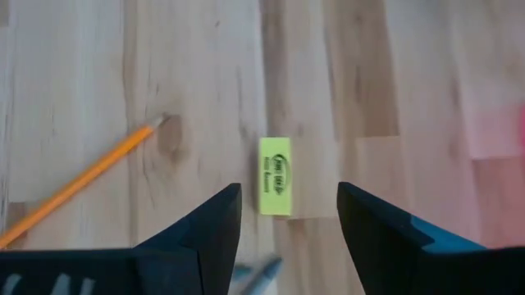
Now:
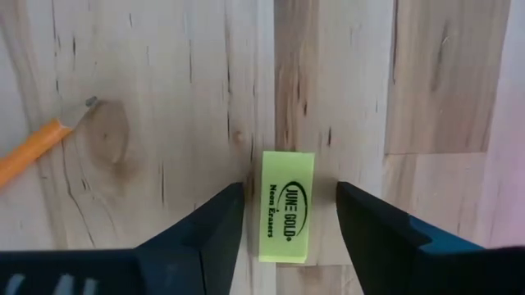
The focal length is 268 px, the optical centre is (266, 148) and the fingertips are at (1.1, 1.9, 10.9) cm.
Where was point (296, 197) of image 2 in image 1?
[281, 164]
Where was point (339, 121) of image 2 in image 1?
[305, 120]
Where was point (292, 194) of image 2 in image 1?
[278, 163]
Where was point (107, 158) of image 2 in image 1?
[168, 149]
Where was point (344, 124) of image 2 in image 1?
[309, 121]
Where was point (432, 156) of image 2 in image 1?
[365, 139]
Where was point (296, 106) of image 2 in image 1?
[278, 113]
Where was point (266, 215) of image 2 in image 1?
[263, 177]
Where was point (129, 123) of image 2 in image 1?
[183, 127]
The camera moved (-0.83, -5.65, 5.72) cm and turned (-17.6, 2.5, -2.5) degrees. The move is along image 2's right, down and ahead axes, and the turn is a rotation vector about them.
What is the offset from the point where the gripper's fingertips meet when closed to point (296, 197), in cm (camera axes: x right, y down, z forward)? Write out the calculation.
In image 1: (281, 164)
Lens distortion: small
With the camera's turn undone = (281, 164) rotated by (17.6, -2.5, 2.5) degrees = (271, 81)
Disparity in y = 81 - 197 = -116 px
Pixels from centre = 81 - 148 = -67 px
Depth = (focal length * move down - pixels from centre * move ahead) / disparity = (268 * (-5.65) - (-67) * 5.72) / (-116) = (-1514.2 - (-383.24)) / (-116) = -1130.96 / (-116) = 9.7 cm
Right of the camera = (x - centre x) * depth / focal length = (296 - 266) * 9.7 / 268 = 1.1 cm
Down from the camera = (y - centre y) * depth / focal length = (197 - 148) * 9.7 / 268 = 1.8 cm
Offset = (right, down, depth) - fingertips = (1.1, 1.8, 9.7) - (1.1, 1.9, 10.9) = (0.0, -0.1, -1.2) cm
Between the fingers? yes
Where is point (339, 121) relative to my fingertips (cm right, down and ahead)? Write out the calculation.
In image 1: (305, 120)
Lens distortion: small
With the camera's turn undone = (305, 120) rotated by (17.6, -2.5, 2.5) degrees = (299, 33)
Disparity in y = 33 - 121 = -88 px
Pixels from centre = 33 - 148 = -115 px
Depth = (focal length * move down - pixels from centre * move ahead) / disparity = (268 * (-5.65) - (-115) * 5.72) / (-88) = (-1514.2 - (-657.8)) / (-88) = -856.4 / (-88) = 9.7 cm
Right of the camera = (x - centre x) * depth / focal length = (339 - 266) * 9.7 / 268 = 2.6 cm
Down from the camera = (y - centre y) * depth / focal length = (121 - 148) * 9.7 / 268 = -1.0 cm
Offset = (right, down, depth) - fingertips = (2.6, -1.0, 9.7) - (1.1, 1.9, 10.9) = (1.5, -2.9, -1.2) cm
Between the fingers? no
